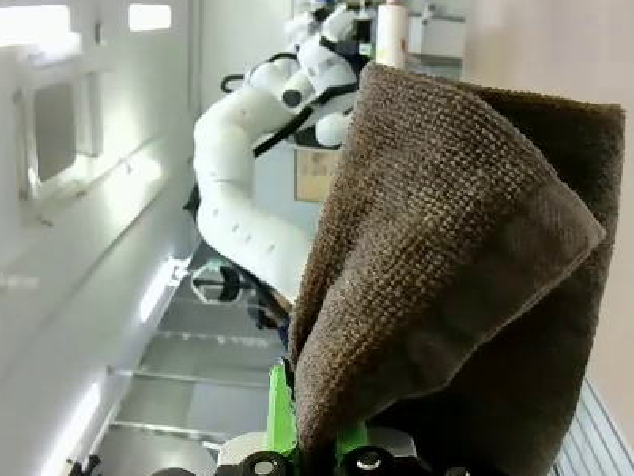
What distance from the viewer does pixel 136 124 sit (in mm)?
4116

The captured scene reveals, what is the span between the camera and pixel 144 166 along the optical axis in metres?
4.334

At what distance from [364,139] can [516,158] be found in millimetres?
35

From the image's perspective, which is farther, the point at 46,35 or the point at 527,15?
the point at 46,35

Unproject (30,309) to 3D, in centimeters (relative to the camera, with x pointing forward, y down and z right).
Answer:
(277.5, 38.2, -150.3)

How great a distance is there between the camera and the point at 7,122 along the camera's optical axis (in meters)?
2.464

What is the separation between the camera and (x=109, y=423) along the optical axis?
144.47 inches

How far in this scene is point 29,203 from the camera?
272.8 cm

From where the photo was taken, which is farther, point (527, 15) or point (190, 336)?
point (190, 336)

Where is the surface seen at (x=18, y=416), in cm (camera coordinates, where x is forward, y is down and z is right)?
(261.2, 93.4, -153.3)

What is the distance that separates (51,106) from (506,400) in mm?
3211

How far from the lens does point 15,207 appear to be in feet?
8.472

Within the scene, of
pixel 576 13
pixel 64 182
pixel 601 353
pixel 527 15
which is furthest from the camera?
pixel 64 182

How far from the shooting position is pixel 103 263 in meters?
3.709

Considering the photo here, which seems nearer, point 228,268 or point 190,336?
point 228,268

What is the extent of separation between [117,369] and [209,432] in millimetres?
804

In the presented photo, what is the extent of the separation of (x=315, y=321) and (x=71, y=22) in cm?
342.4

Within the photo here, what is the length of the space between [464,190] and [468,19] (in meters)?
0.971

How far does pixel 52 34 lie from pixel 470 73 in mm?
2634

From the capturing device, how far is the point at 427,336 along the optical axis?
0.108 metres

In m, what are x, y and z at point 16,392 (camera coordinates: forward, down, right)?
(2.601, 0.800, -1.523)

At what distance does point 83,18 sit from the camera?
10.163 ft

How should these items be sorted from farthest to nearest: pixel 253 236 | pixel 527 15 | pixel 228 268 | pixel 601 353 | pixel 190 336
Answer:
pixel 190 336, pixel 228 268, pixel 253 236, pixel 527 15, pixel 601 353
